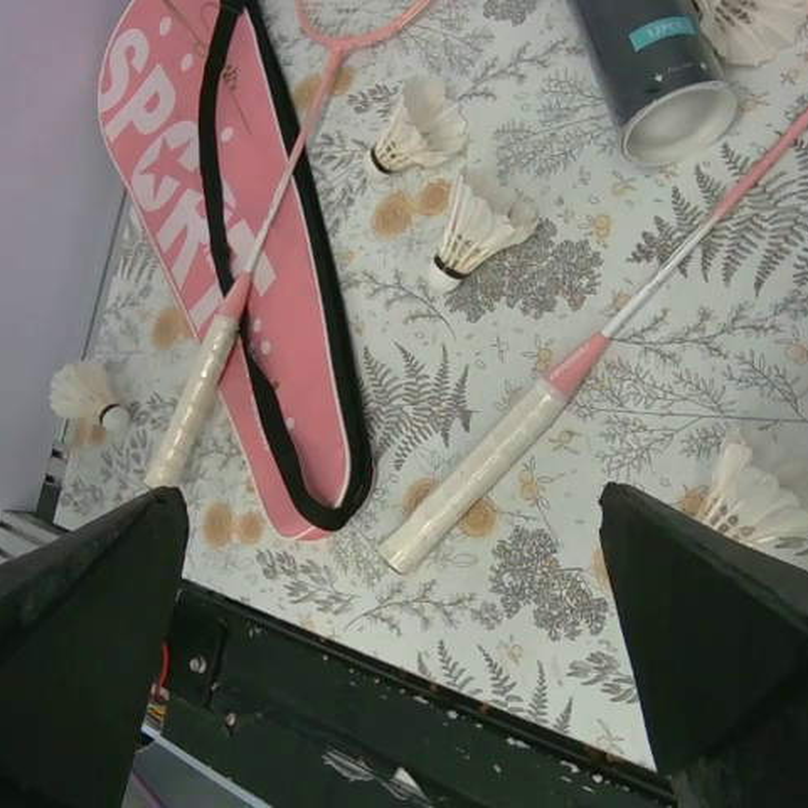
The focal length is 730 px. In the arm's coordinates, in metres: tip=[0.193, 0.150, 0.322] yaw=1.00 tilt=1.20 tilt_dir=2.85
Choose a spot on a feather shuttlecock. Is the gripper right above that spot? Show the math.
Feather shuttlecock: at (773, 500)
Going straight down, the gripper lands at: (727, 552)
Offset right in the image: about 0.034 m
Offset up in the image: about 0.022 m
Image right, in the arm's axes = (cos(yaw), sin(yaw)) = (cos(1.00), sin(1.00)) = (0.540, 0.841)
Image up, in the arm's axes = (-sin(yaw), cos(yaw)) = (-0.841, 0.540)
Move = offset right * image right + offset up * image up = 0.034 * (0.540, 0.841) + 0.022 * (-0.841, 0.540) = (0.000, 0.040) m
New position = tip + move = (0.193, 0.150) + (0.000, 0.040) = (0.193, 0.190) m
Distance to move = sqrt(0.000^2 + 0.040^2) = 0.040 m
Lined up (within 0.02 m)? 0.040 >= 0.02, so no
